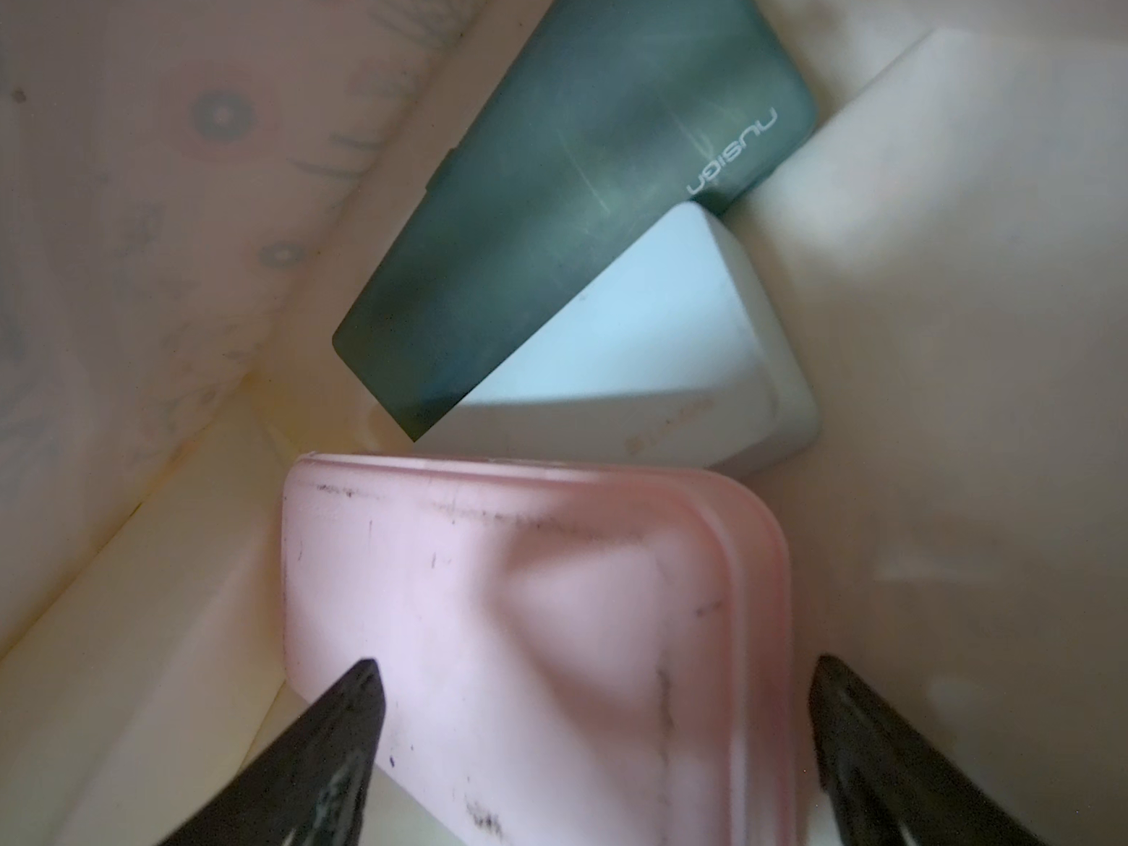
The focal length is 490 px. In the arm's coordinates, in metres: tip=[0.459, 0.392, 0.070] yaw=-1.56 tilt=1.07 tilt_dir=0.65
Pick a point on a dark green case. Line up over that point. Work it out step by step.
Dark green case: pixel (565, 214)
Going straight down, the gripper lands at: (592, 691)
Gap right in the image ≈ -0.011 m
Gap up in the image ≈ 0.110 m
Image right, in the arm's axes = (cos(yaw), sin(yaw)) = (cos(-1.56), sin(-1.56)) = (0.011, -1.000)
Image up, in the arm's axes = (-sin(yaw), cos(yaw)) = (1.000, 0.011)
Move = gap right · image right + gap up · image up = -0.011 · (0.011, -1.000) + 0.110 · (1.000, 0.011) = (0.110, 0.012) m
Goal = tip + move = (0.459, 0.392) + (0.110, 0.012) = (0.569, 0.404) m
Distance to move = √(0.110² + 0.012²) = 0.111 m
Already lined up (within 0.02 m)? 0.111 ≥ 0.02, so no
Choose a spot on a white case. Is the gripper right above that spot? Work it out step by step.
White case: pixel (646, 349)
Going straight down, the gripper lands at: (592, 691)
Gap right in the image ≈ 0.005 m
Gap up in the image ≈ 0.071 m
Image right, in the arm's axes = (cos(yaw), sin(yaw)) = (cos(-1.56), sin(-1.56)) = (0.011, -1.000)
Image up, in the arm's axes = (-sin(yaw), cos(yaw)) = (1.000, 0.011)
Move = gap right · image right + gap up · image up = 0.005 · (0.011, -1.000) + 0.071 · (1.000, 0.011) = (0.071, -0.004) m
Goal = tip + move = (0.459, 0.392) + (0.071, -0.004) = (0.530, 0.388) m
Distance to move = √(0.071² + (-0.004)²) = 0.071 m
Lined up (within 0.02 m)? 0.071 ≥ 0.02, so no
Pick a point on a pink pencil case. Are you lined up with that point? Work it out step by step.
Pink pencil case: pixel (520, 614)
Going straight down, the gripper lands at: (592, 691)
Gap right in the image ≈ -0.009 m
Gap up in the image ≈ 0.013 m
Image right, in the arm's axes = (cos(yaw), sin(yaw)) = (cos(-1.56), sin(-1.56)) = (0.011, -1.000)
Image up, in the arm's axes = (-sin(yaw), cos(yaw)) = (1.000, 0.011)
Move = gap right · image right + gap up · image up = -0.009 · (0.011, -1.000) + 0.013 · (1.000, 0.011) = (0.013, 0.009) m
Goal = tip + move = (0.459, 0.392) + (0.013, 0.009) = (0.472, 0.401) m
Distance to move = √(0.013² + 0.009²) = 0.016 m
Lined up (within 0.02 m)? 0.016 < 0.02, so yes
